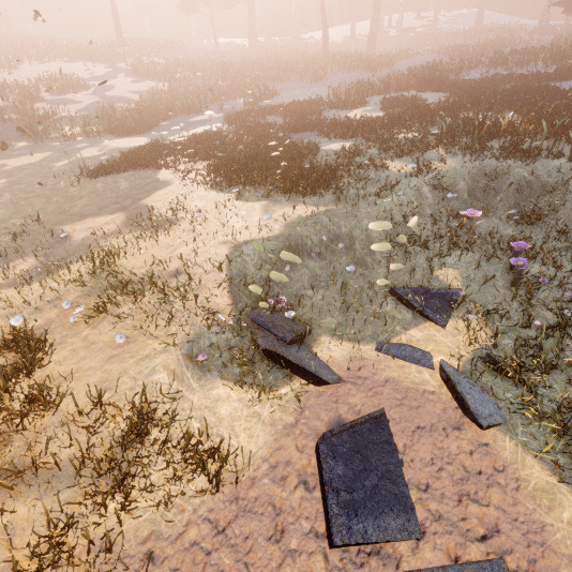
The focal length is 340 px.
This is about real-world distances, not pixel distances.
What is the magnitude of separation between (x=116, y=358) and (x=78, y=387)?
2.62 ft

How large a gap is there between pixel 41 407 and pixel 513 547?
279 inches

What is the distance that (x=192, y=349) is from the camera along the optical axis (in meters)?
6.37

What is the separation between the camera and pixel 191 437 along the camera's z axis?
5.20m

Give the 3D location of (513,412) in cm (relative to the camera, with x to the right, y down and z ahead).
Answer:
(333, 186, 516)

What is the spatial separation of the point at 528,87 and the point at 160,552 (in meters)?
26.4

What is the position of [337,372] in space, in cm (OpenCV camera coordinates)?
(93, 154, 622)

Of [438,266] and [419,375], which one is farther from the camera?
[438,266]

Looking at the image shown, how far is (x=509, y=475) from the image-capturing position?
4615 millimetres

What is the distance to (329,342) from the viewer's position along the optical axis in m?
6.83

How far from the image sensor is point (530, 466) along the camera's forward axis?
4.67 m

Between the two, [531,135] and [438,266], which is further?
[531,135]

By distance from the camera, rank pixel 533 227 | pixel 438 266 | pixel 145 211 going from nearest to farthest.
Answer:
pixel 438 266, pixel 533 227, pixel 145 211

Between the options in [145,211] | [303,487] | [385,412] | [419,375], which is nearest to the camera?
[303,487]

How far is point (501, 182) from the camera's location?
1052 cm

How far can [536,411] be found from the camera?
5275 millimetres

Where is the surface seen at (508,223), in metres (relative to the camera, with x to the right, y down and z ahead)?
(6.32, -1.80, 9.86)

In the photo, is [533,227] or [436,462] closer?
[436,462]

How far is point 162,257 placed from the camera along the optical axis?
8632 millimetres

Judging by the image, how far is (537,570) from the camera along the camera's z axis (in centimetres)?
384

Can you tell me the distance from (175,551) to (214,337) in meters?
3.34

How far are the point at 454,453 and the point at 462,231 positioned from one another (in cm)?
670

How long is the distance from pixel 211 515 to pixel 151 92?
36.4 m
